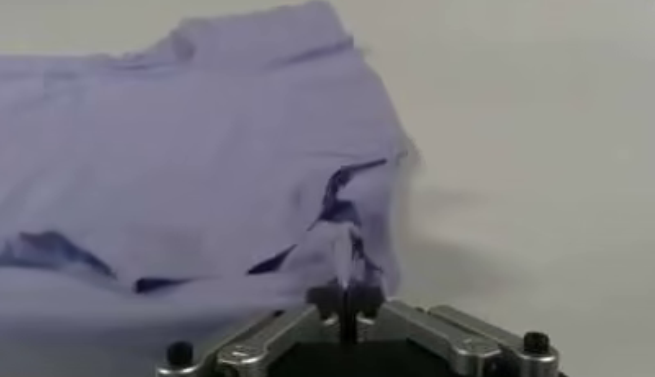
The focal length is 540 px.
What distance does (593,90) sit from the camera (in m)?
0.435

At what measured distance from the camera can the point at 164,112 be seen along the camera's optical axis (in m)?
0.429

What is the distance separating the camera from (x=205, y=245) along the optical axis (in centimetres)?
31.5

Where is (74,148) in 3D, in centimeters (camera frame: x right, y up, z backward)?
(-18.1, 2.8, -40.1)

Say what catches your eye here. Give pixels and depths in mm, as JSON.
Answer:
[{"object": "cloth", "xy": [77, 151], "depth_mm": 397}]

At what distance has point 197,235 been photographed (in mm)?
322

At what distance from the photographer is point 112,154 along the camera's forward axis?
39.2cm

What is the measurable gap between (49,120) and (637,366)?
0.427 meters

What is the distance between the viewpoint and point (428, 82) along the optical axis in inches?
18.03

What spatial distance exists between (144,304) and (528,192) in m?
0.241

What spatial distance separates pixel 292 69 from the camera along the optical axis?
46.9cm

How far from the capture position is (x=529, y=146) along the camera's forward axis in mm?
384

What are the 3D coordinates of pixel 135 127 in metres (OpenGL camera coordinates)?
(-0.143, 0.045, -0.416)

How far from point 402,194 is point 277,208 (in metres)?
0.082

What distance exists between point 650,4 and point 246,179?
1.555 feet

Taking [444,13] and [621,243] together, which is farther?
[444,13]

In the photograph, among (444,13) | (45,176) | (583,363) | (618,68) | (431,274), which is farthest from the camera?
(444,13)

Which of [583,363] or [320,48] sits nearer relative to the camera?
[583,363]
